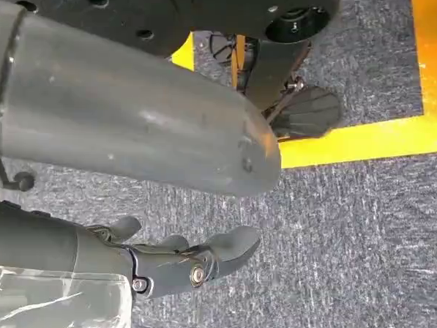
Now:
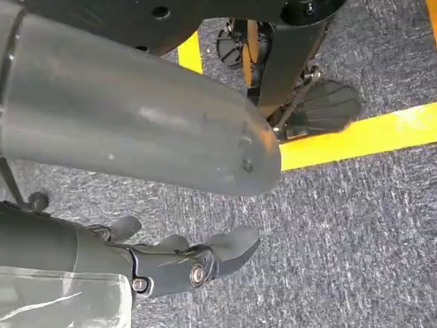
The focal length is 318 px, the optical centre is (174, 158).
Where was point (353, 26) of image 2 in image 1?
[343, 35]
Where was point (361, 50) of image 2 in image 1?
[347, 59]
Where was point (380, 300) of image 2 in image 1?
[341, 299]
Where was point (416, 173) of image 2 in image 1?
[386, 183]
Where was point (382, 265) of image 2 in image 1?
[347, 267]
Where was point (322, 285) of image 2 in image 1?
[290, 281]
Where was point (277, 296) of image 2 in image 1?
[247, 289]
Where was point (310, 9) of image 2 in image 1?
[295, 28]
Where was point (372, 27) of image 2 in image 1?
[361, 38]
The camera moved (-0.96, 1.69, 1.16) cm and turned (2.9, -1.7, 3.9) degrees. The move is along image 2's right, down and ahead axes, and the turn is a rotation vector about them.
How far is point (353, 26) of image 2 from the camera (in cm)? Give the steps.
Match in image 1: (343, 35)
Lens distortion: small
Without the rotation = (343, 35) rotated by (-2.9, 1.7, -3.9) degrees = (344, 40)
Shift in y = 40 - 26 = 14 px
Pixels from centre = 40 - 158 = -118 px
Depth = (focal length * move down - pixels from centre * move ahead) / shift = (318 * 1.69 - (-118) * 1.16) / 14 = (537.42 - (-136.88)) / 14 = 674.3 / 14 = 48.2 cm
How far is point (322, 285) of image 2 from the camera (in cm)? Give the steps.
Match in image 1: (290, 281)
Lens distortion: small
Without the rotation = (290, 281) rotated by (-2.9, 1.7, -3.9) degrees = (312, 293)
Shift in x = 312 - 322 = -10 px
Pixels from centre = 312 - 174 = 138 px
Depth = (focal length * move right - pixels from centre * move ahead) / shift = (318 * (-0.96) - 138 * 1.16) / (-10) = (-305.28 - 160.08) / (-10) = -465.36 / (-10) = 46.5 cm
